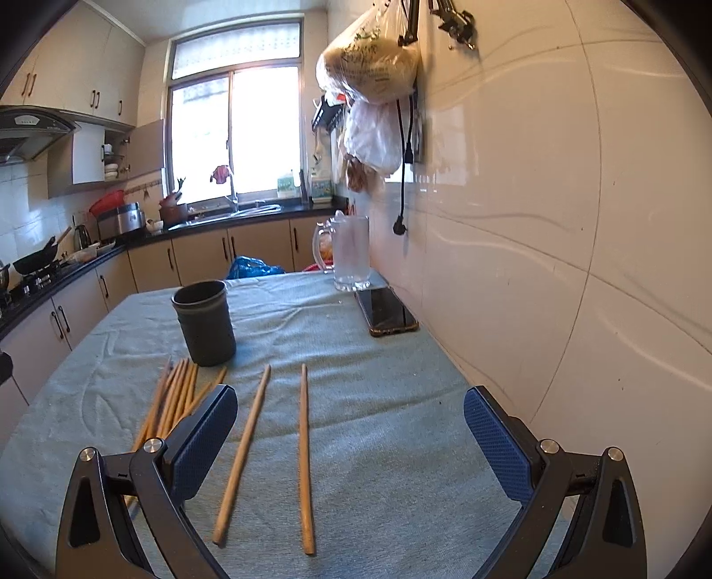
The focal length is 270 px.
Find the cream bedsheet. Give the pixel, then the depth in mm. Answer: Not in view
Locate the dark holder and estimate the distance from the camera (mm). Answer: (205, 323), 319 millimeters
Please report the distance between the lens and the spot at (466, 354). (in mm) A rough figure will do. Digits only. Answer: 537
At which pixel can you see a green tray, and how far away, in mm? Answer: No green tray visible
